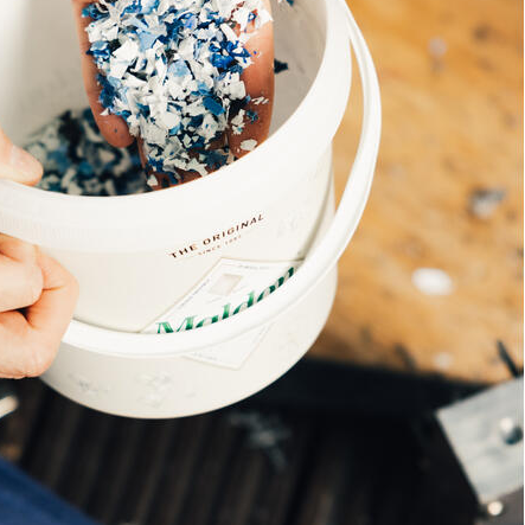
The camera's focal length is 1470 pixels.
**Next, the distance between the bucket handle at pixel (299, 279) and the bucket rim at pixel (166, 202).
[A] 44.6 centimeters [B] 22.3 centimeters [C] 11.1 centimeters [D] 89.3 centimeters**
C

